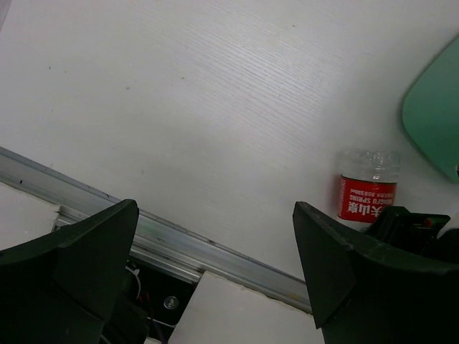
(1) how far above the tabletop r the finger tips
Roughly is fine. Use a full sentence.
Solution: The fingertips are 221 mm off the tabletop.
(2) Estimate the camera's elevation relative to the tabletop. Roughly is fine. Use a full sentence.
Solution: The lens's height over the tabletop is 365 mm.
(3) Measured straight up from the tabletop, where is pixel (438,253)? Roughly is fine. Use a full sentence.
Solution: Measured up from the tabletop, pixel (438,253) is at 151 mm.
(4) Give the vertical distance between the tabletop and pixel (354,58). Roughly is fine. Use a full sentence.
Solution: Pixel (354,58) is 0 mm above the tabletop.
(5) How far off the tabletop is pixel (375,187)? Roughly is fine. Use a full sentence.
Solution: Pixel (375,187) is 40 mm above the tabletop.
